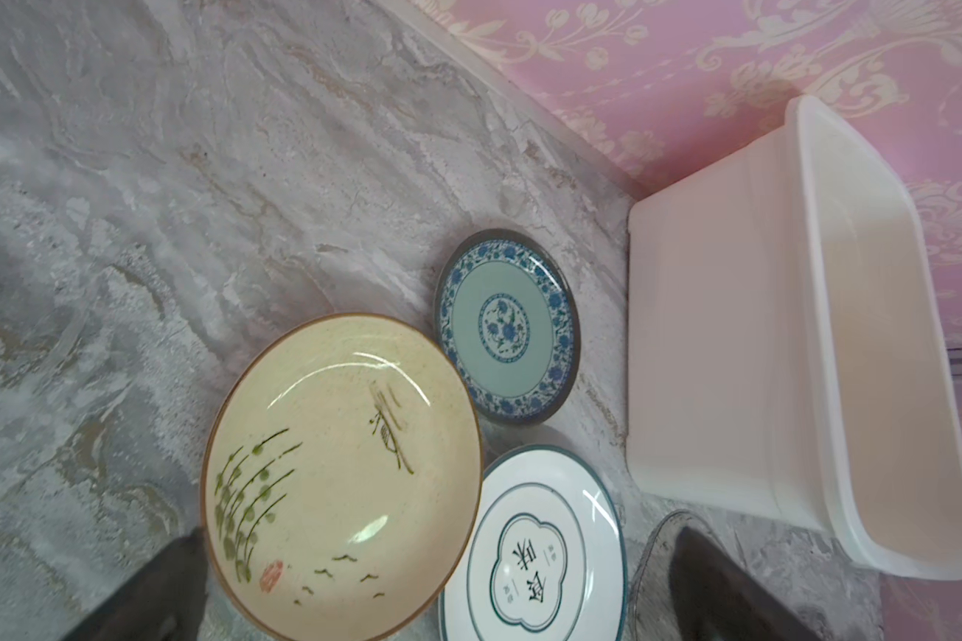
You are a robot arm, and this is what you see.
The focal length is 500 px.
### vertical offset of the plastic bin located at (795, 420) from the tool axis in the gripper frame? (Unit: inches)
5.7 inches down

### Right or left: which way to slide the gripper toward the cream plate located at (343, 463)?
left

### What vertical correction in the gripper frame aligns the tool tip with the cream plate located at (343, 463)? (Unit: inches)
6.2 inches down

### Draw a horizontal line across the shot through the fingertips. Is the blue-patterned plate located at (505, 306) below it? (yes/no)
no

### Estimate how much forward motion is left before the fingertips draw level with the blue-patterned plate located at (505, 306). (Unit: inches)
approximately 11.9 inches

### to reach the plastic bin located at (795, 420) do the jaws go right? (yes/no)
yes

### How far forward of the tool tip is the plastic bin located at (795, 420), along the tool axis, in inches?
approximately 7.7 inches

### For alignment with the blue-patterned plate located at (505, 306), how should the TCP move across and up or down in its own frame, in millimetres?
61 millimetres right and 123 millimetres down

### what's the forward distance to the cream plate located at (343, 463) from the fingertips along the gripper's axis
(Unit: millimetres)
approximately 176 millimetres

